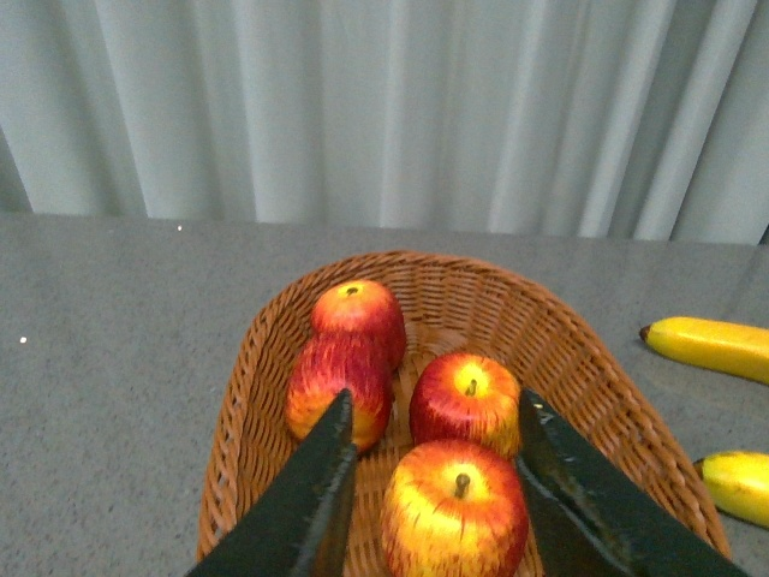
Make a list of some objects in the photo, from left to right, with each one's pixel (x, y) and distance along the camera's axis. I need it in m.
1. red yellow apple: [331, 362]; 0.277 m
2. red yellow apple: [369, 307]; 0.329 m
3. brown wicker basket: [448, 302]; 0.413 m
4. red yellow apple: [453, 507]; 0.199 m
5. red yellow apple: [460, 394]; 0.270 m
6. white curtain: [586, 118]; 0.566 m
7. yellow banana: [722, 346]; 0.390 m
8. yellow banana: [737, 482]; 0.278 m

